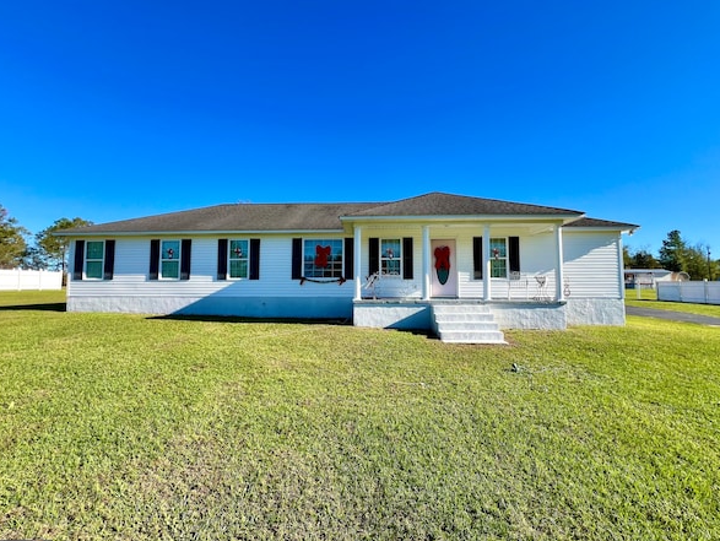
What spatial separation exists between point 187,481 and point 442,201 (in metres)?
9.78

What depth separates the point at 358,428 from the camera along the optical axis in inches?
138

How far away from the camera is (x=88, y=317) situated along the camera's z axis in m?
10.8

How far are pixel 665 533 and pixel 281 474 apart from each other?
2.92 meters

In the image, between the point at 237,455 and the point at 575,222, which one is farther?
the point at 575,222

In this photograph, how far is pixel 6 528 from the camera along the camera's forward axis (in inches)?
84.3

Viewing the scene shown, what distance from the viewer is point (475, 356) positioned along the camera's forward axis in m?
6.36

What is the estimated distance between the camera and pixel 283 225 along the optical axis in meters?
12.1

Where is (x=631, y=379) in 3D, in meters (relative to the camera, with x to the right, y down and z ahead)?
(4.41, 1.78, 5.15)

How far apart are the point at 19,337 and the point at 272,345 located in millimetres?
6141

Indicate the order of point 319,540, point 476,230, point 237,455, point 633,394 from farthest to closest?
point 476,230
point 633,394
point 237,455
point 319,540

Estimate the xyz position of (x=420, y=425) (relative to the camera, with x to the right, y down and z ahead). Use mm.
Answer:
(698, 1796, 3638)

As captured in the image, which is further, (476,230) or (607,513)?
(476,230)

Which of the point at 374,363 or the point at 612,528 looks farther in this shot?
the point at 374,363

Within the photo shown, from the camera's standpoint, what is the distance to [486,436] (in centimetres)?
341

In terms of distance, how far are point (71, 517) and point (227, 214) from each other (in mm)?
12943

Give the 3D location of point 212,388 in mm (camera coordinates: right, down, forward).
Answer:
(-2132, 1709, 4522)

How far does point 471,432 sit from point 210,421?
2962mm

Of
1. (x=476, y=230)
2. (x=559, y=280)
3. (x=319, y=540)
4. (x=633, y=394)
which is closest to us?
(x=319, y=540)

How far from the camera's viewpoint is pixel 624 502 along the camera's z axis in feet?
8.25

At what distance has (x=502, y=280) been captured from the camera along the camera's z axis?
37.3 ft

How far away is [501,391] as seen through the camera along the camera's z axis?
4581mm

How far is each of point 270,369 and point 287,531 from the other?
3.34m
